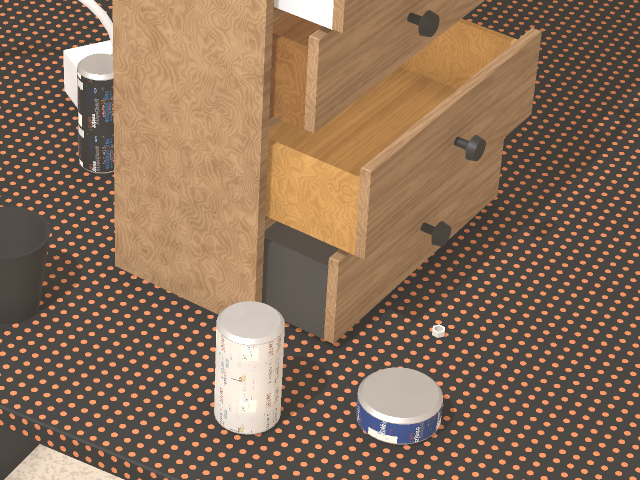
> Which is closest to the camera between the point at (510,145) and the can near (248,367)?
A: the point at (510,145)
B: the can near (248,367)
B
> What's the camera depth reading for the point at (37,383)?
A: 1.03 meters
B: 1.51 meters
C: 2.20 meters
C
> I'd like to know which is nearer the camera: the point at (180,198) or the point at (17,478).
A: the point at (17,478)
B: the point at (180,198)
B
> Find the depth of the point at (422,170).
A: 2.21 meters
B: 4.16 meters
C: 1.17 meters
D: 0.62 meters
A
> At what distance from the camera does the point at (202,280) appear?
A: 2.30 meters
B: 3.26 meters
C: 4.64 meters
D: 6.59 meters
A
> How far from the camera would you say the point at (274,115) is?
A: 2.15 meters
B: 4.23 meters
A
